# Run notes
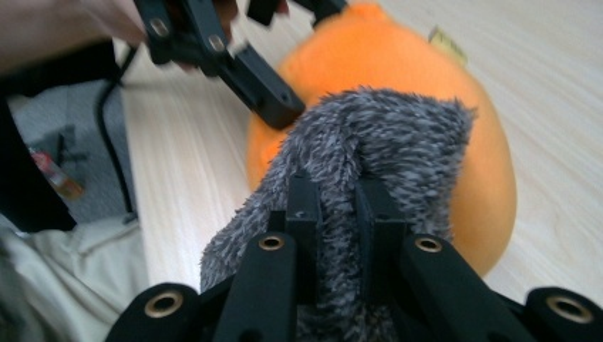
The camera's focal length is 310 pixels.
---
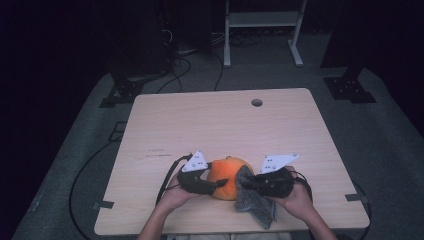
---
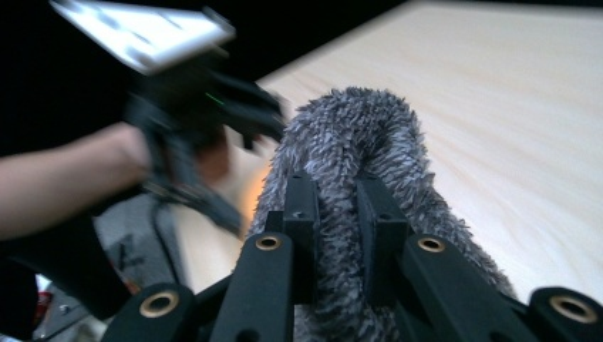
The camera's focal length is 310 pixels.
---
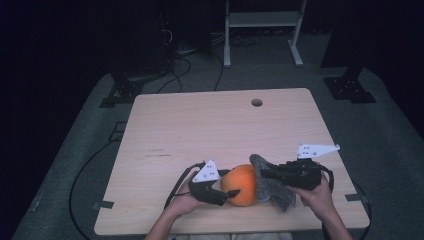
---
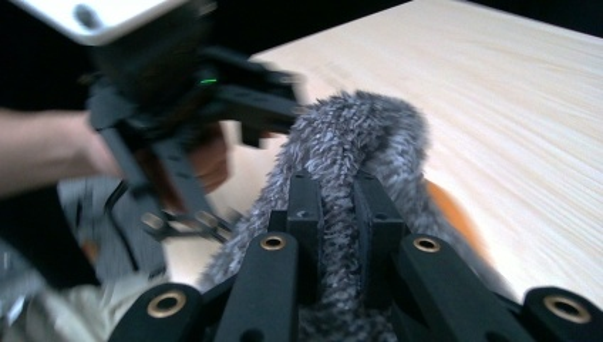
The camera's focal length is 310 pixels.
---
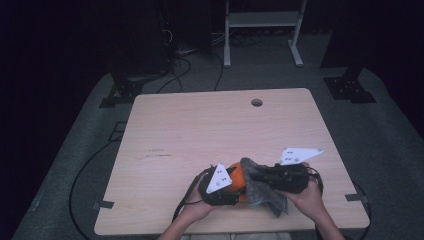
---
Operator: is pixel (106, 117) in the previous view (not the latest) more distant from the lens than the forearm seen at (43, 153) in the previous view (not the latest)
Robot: No.
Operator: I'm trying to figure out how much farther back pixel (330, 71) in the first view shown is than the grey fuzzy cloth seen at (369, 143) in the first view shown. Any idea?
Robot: 49 mm.
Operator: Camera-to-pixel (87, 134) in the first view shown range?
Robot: 1236 mm.
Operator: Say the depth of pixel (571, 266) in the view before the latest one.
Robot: 214 mm.
